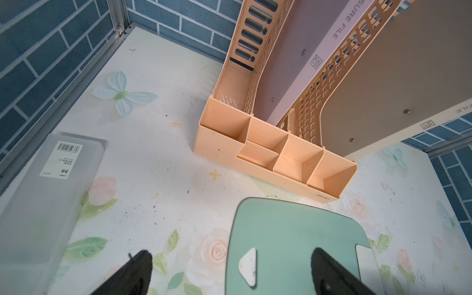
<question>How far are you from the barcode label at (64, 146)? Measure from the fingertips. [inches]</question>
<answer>approximately 12.4 inches</answer>
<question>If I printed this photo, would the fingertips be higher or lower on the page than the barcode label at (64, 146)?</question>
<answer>lower</answer>
